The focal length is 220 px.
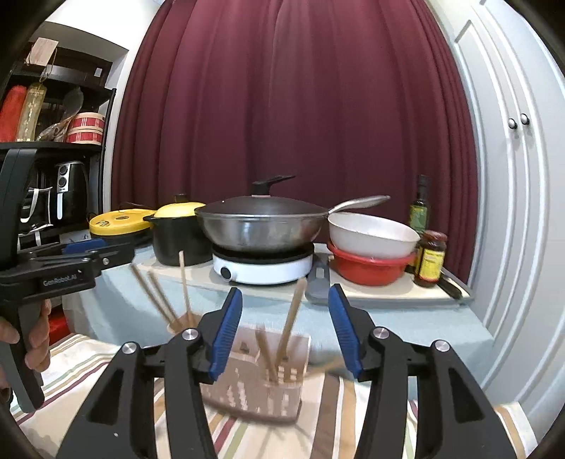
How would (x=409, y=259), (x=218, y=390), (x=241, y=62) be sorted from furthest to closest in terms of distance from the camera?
(x=241, y=62), (x=409, y=259), (x=218, y=390)

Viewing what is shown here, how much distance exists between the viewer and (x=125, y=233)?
1.916 ft

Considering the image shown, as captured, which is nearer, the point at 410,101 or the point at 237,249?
the point at 237,249

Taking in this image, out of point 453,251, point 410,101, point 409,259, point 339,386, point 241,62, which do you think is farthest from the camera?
point 241,62

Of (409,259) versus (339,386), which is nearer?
(339,386)

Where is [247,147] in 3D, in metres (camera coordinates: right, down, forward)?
(-0.161, -0.394, 0.862)

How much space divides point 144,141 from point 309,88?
2.891 feet

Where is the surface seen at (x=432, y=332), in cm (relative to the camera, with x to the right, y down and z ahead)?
(28.2, 17.9, 31.5)

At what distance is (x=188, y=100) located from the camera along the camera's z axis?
32.81 inches

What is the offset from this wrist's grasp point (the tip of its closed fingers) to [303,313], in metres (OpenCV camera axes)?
(0.034, 0.107, 0.272)

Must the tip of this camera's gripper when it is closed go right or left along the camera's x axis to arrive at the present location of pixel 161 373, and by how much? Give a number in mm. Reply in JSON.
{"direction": "left", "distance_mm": 49}

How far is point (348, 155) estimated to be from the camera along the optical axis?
76.9 centimetres

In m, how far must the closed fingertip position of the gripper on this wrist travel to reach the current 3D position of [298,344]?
0.154

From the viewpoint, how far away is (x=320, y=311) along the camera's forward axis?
404mm

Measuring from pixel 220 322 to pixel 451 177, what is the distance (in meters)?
0.779

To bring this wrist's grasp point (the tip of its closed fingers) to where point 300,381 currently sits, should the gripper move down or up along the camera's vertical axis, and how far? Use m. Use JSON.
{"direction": "down", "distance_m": 0.133}

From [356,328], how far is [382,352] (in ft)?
0.060

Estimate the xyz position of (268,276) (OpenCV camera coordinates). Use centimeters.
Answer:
(-3.3, 7.7, 43.4)

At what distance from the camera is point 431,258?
0.404 metres

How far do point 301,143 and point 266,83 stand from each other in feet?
1.029

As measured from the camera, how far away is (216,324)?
86 millimetres

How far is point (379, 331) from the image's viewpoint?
75 millimetres

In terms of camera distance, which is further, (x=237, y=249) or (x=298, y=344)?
(x=237, y=249)

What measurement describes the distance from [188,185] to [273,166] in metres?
0.442

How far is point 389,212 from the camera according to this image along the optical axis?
2.575 feet

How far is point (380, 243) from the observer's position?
1.271ft

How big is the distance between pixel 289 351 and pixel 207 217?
0.993 feet
